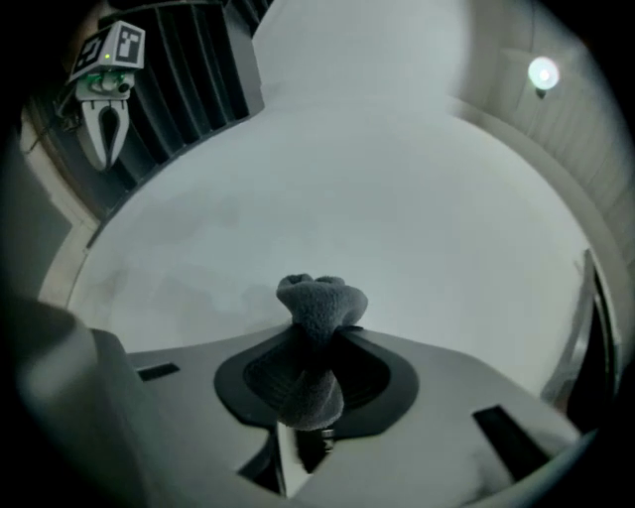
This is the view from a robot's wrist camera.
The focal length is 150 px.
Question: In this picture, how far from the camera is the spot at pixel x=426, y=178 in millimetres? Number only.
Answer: 305

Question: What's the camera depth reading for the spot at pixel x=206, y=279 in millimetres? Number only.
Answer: 195

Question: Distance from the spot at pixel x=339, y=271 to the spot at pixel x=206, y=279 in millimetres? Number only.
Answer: 201

